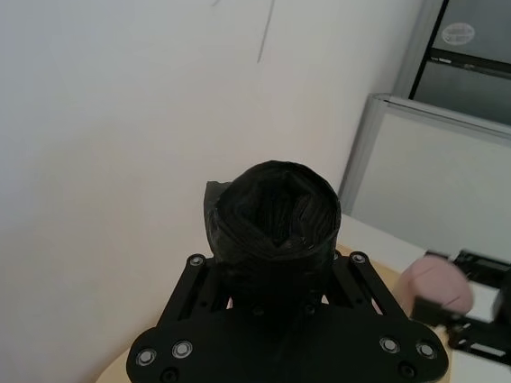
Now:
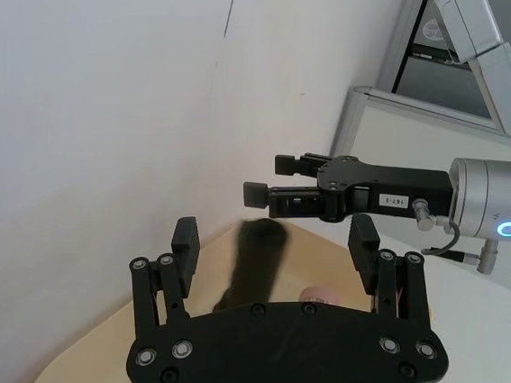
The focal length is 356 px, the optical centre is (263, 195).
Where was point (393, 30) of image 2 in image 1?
[411, 35]
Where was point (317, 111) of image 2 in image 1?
[338, 121]
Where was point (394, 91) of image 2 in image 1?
[411, 98]
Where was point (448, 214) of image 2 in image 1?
moved
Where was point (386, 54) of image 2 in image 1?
[404, 59]
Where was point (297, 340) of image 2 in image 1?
on the gripper
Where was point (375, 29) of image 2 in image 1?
[394, 37]
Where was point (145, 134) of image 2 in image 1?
[186, 159]
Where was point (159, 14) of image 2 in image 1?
[203, 49]
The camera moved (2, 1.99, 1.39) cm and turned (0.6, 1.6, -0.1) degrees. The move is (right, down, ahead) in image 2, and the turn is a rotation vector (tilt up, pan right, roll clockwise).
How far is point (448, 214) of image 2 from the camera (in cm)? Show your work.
Match in image 1: it moved, so can't triangulate
Estimated depth ≈ 23.8 cm
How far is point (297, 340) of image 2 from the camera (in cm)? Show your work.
Match in image 1: it moves with the camera, so can't triangulate
Estimated depth ≈ 11.2 cm
